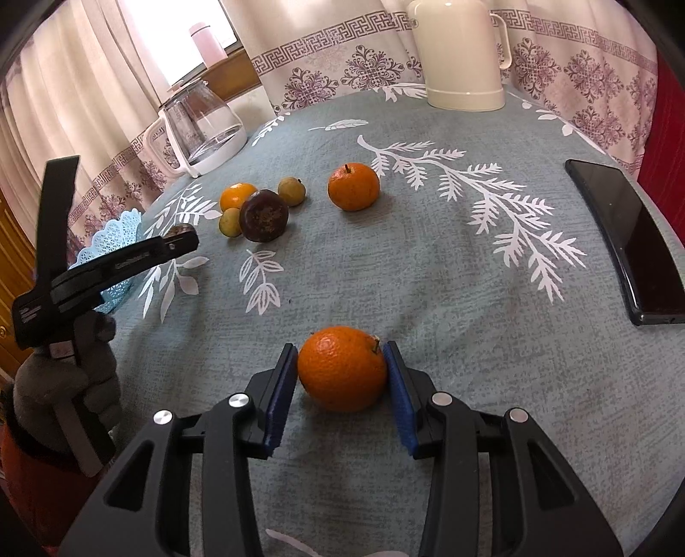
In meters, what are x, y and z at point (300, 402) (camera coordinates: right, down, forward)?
(-0.019, 0.058, 0.118)

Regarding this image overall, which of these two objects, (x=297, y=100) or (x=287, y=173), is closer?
(x=287, y=173)

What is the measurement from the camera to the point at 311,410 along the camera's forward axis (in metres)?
0.11

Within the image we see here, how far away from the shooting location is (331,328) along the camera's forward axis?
0.11 meters

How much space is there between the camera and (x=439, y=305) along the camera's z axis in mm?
129

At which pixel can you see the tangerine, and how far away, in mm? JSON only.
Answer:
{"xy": [341, 367], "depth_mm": 93}

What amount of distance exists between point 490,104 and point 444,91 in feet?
0.22

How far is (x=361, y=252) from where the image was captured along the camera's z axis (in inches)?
6.72

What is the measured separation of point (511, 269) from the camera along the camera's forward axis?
125 millimetres

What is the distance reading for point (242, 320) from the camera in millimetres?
168

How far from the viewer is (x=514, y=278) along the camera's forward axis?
0.398ft

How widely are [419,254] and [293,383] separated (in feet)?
0.34

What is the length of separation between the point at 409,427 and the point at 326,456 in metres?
0.05

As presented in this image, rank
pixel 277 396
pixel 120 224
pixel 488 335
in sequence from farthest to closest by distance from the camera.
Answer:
pixel 120 224, pixel 488 335, pixel 277 396

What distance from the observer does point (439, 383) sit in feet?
0.34

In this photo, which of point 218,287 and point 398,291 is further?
point 218,287

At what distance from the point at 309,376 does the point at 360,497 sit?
5.8 centimetres

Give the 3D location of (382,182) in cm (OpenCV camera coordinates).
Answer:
(3.6, -8.5, 21.1)
